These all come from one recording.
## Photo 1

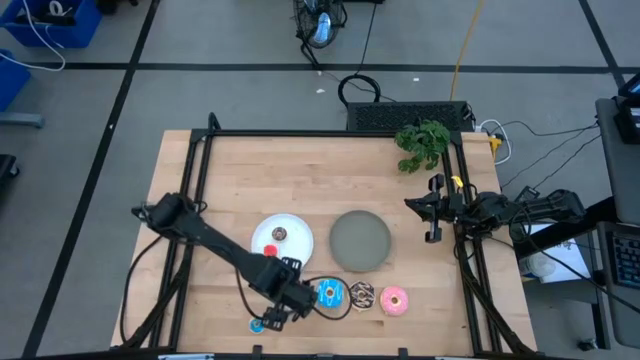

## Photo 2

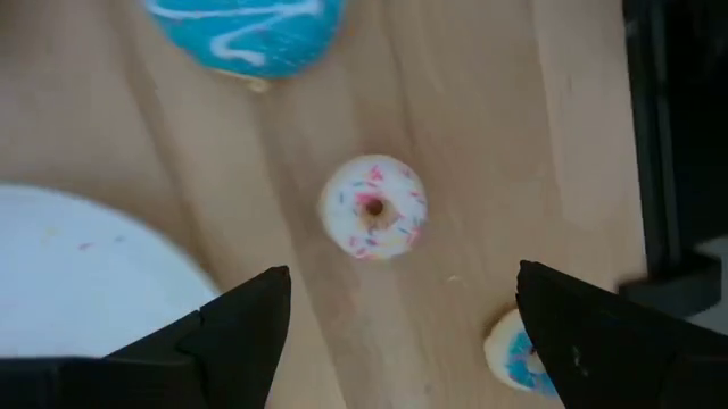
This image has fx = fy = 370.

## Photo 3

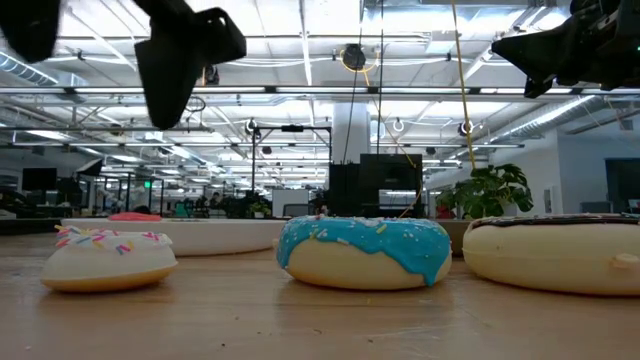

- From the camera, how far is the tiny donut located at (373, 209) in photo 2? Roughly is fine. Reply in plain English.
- Roughly 178 millimetres from the viewpoint.
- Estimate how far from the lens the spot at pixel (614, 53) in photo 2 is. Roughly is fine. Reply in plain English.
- It's about 180 millimetres away.
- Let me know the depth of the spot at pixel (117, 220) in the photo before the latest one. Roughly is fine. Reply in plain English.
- Its depth is about 163 millimetres.
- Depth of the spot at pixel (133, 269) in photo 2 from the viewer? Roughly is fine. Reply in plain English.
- 176 millimetres.
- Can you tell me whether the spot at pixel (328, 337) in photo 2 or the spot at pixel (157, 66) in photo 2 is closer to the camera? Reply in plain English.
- Looks like the spot at pixel (157, 66) in photo 2.
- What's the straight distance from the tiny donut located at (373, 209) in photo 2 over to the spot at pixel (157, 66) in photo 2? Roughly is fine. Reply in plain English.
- My estimate is 117 millimetres.
